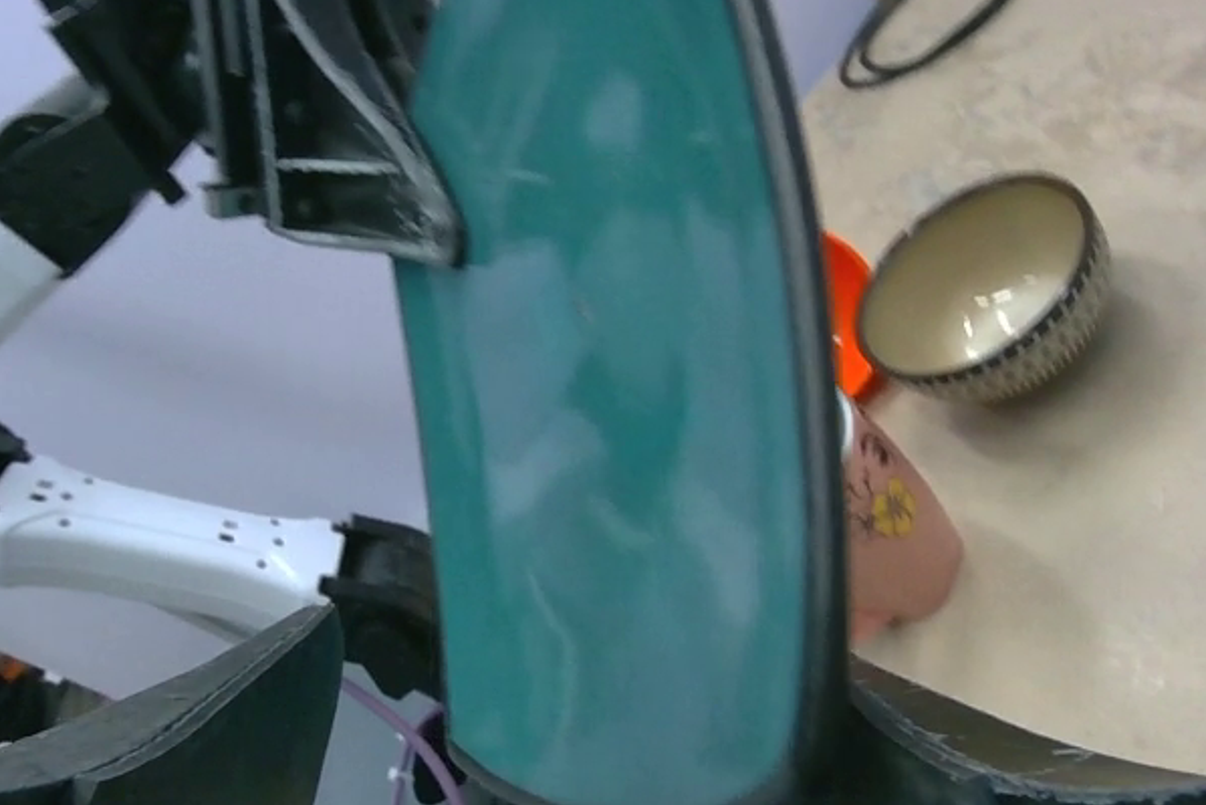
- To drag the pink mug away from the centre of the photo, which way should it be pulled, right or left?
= right
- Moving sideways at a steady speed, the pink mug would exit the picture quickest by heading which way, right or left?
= right
